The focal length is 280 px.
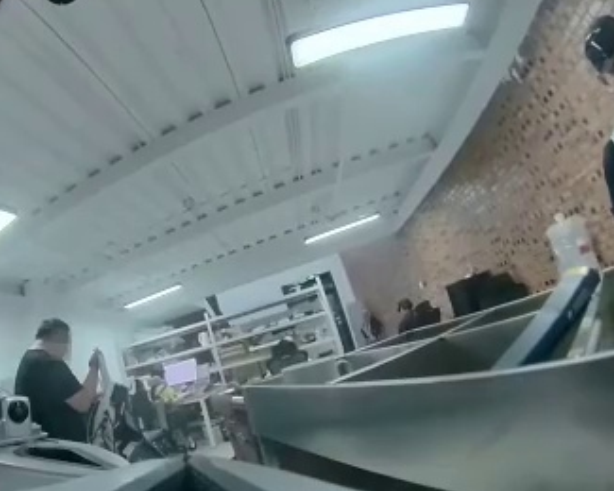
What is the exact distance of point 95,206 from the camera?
7.401 ft

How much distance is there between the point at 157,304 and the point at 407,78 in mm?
4294

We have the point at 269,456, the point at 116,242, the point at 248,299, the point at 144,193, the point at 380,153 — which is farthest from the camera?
the point at 248,299

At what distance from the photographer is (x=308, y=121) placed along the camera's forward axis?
2.651 meters

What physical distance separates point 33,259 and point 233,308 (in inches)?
112.93

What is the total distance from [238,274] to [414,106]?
120.68 inches

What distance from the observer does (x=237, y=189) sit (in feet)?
10.365

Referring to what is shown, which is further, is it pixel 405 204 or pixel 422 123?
pixel 405 204

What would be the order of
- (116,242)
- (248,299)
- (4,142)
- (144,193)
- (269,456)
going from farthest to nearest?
(248,299) → (116,242) → (144,193) → (4,142) → (269,456)

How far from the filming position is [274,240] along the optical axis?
14.480 ft

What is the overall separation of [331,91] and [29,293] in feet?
13.649

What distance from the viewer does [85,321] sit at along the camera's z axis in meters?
3.197

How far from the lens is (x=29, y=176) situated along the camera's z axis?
5.179 ft

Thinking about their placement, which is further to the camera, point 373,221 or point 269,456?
point 373,221

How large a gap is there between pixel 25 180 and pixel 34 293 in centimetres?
212.1

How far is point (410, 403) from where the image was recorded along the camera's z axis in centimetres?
19.3

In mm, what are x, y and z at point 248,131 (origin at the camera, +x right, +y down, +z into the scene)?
(-447, -987, 2434)

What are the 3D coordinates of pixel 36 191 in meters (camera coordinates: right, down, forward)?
(-2.188, -0.607, 1.731)

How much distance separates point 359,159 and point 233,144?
1.609m

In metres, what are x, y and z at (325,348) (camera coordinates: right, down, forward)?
(0.288, 1.284, 3.620)

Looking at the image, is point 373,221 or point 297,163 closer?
point 297,163

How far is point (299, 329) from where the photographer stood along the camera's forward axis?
12.394 ft

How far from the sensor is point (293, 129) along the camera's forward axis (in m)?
2.661
